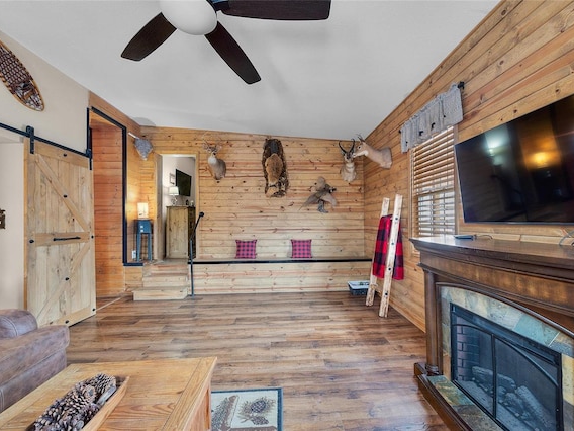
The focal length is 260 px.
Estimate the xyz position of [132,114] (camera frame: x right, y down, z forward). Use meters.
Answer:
(-2.64, -1.74, 4.58)

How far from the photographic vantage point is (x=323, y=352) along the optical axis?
2443 millimetres

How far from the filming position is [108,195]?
4776 millimetres

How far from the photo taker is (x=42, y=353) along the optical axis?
73.1 inches

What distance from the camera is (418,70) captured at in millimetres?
2593

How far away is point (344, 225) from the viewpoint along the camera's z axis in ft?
17.0

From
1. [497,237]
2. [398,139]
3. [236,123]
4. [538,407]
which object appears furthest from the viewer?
[236,123]

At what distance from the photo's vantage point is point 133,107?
425 cm

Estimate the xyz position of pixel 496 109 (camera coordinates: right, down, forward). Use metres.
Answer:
(1.57, -0.79, 1.81)

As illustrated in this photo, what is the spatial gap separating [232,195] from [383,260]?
10.1ft

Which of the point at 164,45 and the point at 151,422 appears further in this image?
the point at 164,45

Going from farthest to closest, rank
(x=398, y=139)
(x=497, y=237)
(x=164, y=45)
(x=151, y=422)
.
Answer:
(x=398, y=139) > (x=164, y=45) > (x=497, y=237) > (x=151, y=422)

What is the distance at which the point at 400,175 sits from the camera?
11.2 feet

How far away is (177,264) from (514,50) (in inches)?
200

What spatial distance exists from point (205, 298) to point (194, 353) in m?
1.83

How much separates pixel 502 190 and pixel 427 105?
152 cm

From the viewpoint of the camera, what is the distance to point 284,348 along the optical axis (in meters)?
2.54

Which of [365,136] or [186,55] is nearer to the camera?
[186,55]

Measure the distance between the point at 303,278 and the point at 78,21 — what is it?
4249mm

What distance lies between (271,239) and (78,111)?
347 centimetres

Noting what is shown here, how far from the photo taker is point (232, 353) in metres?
2.49

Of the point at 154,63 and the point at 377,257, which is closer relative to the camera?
the point at 154,63

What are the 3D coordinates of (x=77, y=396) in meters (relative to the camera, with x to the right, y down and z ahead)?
(-0.82, 0.71, 1.05)
